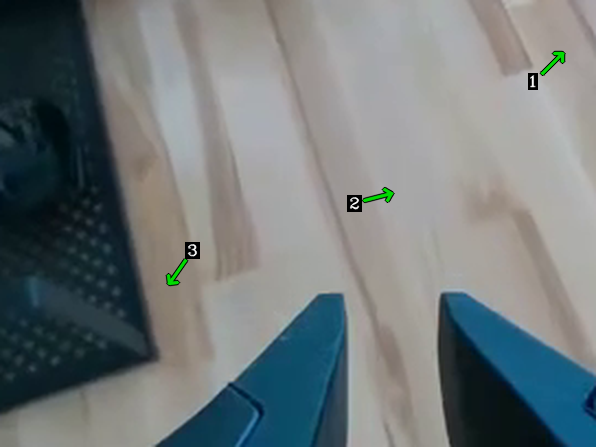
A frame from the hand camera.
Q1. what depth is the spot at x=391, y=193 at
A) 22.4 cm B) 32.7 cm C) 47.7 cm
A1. C)

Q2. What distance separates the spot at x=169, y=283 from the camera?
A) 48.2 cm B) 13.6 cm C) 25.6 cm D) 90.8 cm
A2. A)

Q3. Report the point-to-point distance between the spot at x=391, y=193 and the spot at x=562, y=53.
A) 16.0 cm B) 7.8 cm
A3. A)

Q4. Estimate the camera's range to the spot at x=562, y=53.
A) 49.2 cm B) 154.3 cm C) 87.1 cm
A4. A)

